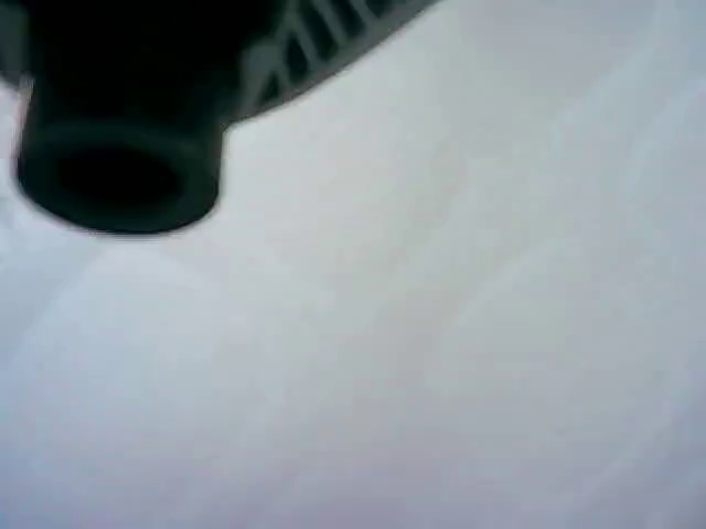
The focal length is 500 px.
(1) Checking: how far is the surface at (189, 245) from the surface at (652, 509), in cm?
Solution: 29.4 cm
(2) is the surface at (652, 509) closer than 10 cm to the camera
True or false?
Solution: False
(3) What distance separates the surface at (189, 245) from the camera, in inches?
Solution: 10.6 in
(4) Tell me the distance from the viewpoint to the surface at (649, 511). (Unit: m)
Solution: 0.277 m
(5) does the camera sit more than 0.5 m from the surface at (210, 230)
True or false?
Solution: False
